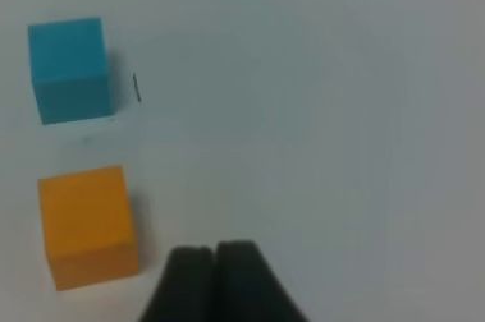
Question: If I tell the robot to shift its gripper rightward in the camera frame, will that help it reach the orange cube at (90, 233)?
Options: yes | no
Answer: no

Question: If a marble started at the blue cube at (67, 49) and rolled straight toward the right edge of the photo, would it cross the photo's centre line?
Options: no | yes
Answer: yes

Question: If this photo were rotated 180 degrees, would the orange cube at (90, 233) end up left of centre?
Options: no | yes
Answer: no

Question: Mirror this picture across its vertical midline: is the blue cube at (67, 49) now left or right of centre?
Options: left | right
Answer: right

